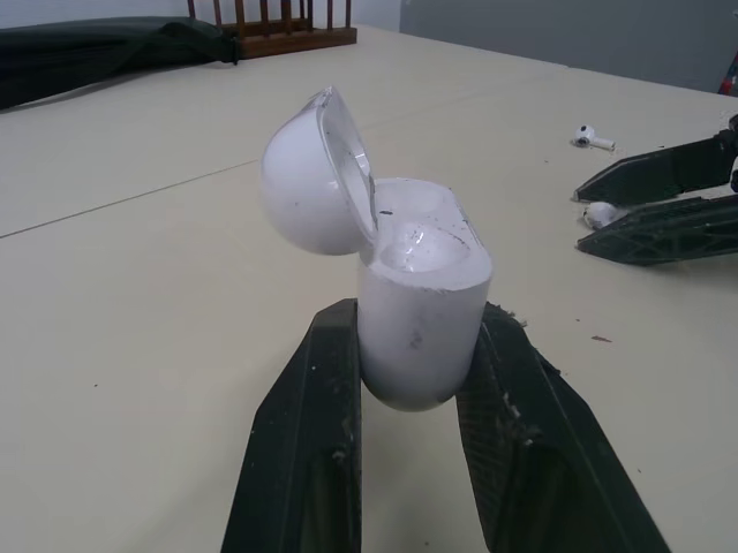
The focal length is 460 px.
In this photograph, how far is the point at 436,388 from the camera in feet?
0.241

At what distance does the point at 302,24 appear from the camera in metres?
0.564

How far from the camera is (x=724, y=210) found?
6.55 inches

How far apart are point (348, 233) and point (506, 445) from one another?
1.48 inches

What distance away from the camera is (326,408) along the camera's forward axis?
6.2cm

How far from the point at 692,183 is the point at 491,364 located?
20.6 centimetres

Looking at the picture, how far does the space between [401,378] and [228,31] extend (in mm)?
513

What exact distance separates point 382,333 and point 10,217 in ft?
0.741

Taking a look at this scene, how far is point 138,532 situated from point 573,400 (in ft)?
0.307

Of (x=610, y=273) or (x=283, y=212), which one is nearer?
(x=283, y=212)

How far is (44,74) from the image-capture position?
14.67 inches

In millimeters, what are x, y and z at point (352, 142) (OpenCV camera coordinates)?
(-3, -24, 81)

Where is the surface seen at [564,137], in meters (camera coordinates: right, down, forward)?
(0.136, -0.097, 0.314)

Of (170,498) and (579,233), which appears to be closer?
(170,498)

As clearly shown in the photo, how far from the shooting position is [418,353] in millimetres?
69

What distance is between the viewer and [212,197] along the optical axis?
233mm

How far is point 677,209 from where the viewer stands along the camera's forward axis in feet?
0.593

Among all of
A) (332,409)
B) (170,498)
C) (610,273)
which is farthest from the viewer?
(610,273)

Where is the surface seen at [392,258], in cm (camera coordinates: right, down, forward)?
(0.3, -0.3, 6.9)

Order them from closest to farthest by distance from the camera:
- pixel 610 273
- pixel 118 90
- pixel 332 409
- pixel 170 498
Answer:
pixel 332 409, pixel 170 498, pixel 610 273, pixel 118 90

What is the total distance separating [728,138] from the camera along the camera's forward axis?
0.658 feet

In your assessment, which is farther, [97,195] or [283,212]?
[97,195]
